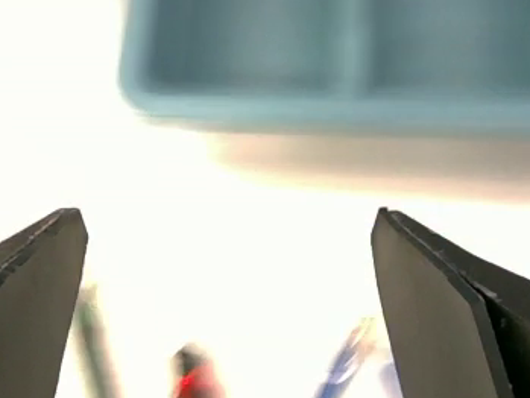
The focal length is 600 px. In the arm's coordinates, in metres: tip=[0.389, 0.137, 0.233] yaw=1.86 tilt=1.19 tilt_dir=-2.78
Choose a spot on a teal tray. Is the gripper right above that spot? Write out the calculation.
Teal tray: at (246, 104)
Where the gripper would land: (299, 293)
Gap right in the image ~ -0.018 m
Gap up in the image ~ 0.091 m
Image right, in the arm's axes = (cos(yaw), sin(yaw)) = (cos(1.86), sin(1.86)) = (-0.285, 0.958)
Image up, in the arm's axes = (-sin(yaw), cos(yaw)) = (-0.958, -0.285)
Move = gap right * image right + gap up * image up = -0.018 * (-0.285, 0.958) + 0.091 * (-0.958, -0.285) = (-0.082, -0.043) m
New position = tip + move = (0.389, 0.137) + (-0.082, -0.043) = (0.307, 0.094) m
Length of the move = sqrt((-0.082)**2 + (-0.043)**2) = 0.093 m
Lined up (within 0.02 m)? 0.093 >= 0.02, so no
